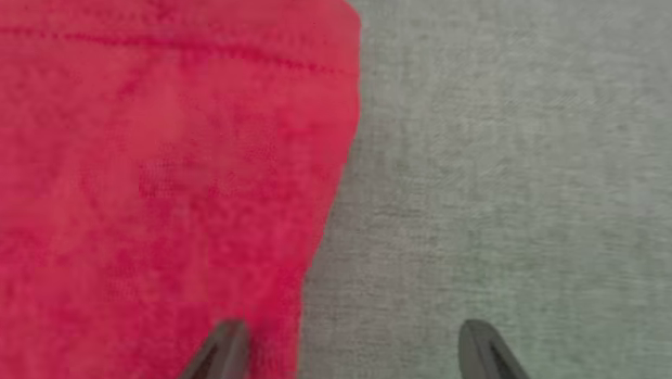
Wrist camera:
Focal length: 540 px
Is the surface at (459, 308) at less than 0.19 metres from the camera?
Options: No | Yes
Yes
Give me the range from the camera to the surface at (447, 236).
Options: 0.124 metres | 0.222 metres
0.124 metres
Give me the direct distance from the surface at (585, 29) to the surface at (636, 172).
Options: 0.077 metres | 0.020 metres | 0.040 metres
0.040 metres
